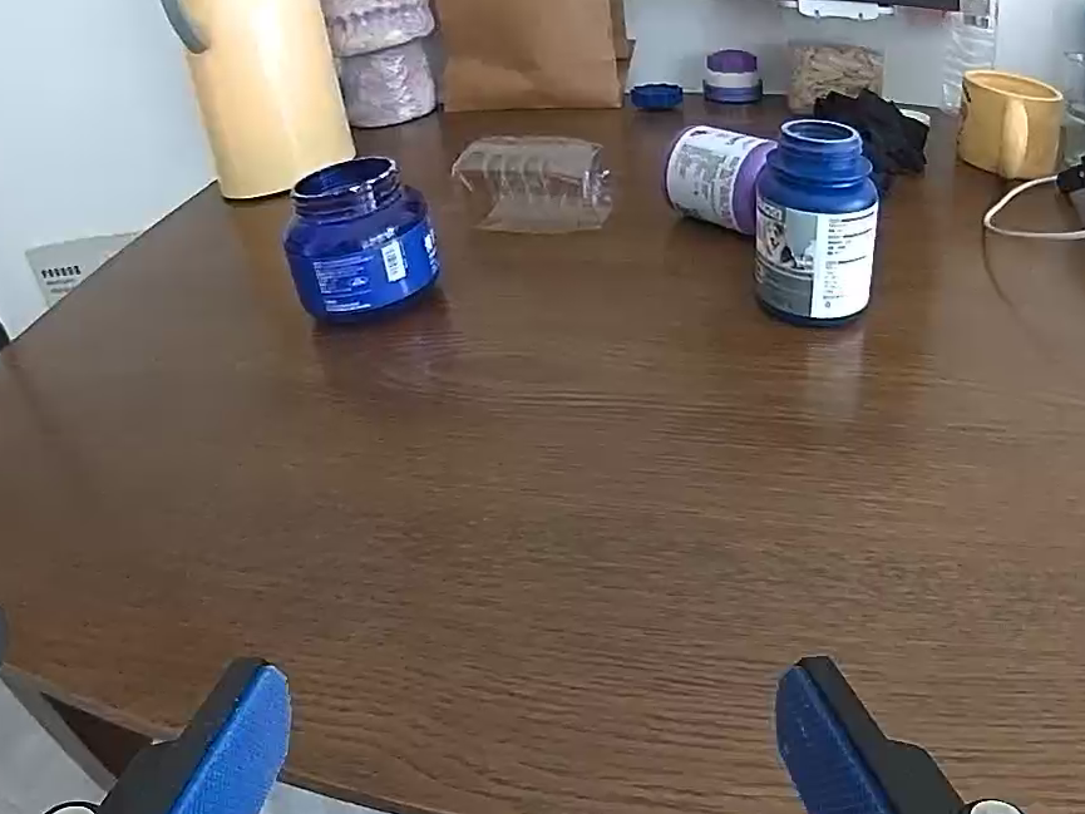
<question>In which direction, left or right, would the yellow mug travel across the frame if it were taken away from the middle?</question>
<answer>Right.</answer>
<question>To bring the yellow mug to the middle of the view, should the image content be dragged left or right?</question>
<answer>Left.</answer>
